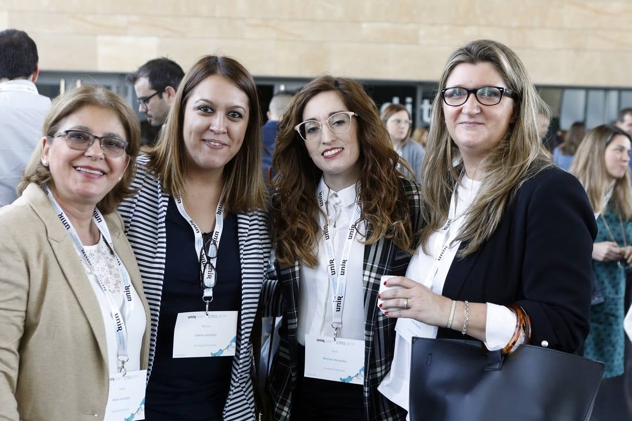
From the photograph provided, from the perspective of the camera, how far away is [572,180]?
5.91 feet

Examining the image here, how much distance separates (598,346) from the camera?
4012 mm

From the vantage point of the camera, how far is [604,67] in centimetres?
1111

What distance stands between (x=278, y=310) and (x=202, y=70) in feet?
2.93

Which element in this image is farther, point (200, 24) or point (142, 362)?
point (200, 24)

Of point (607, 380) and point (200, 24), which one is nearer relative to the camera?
point (607, 380)

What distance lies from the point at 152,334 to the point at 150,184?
0.52m

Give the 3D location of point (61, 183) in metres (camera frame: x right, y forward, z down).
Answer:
(-0.73, 1.78, -0.08)

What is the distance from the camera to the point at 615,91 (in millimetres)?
11215

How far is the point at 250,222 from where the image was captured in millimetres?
2263

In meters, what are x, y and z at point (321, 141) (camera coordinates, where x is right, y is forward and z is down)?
(0.02, 2.28, -0.25)

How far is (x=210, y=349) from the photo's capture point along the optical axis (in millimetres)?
2051

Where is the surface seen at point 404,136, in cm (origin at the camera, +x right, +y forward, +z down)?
(98, 697, -82)

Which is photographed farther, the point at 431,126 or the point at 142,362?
the point at 431,126

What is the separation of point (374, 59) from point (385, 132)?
8.80 meters

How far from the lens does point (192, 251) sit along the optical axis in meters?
2.10

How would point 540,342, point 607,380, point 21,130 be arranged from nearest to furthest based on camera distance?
point 540,342
point 21,130
point 607,380

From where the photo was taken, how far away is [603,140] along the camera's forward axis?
4.29 metres

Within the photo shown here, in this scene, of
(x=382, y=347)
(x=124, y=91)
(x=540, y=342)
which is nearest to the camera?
(x=540, y=342)

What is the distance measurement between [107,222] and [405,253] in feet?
3.29

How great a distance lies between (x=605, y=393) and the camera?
488cm

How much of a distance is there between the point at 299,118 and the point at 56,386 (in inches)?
50.6

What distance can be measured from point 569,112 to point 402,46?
319 centimetres
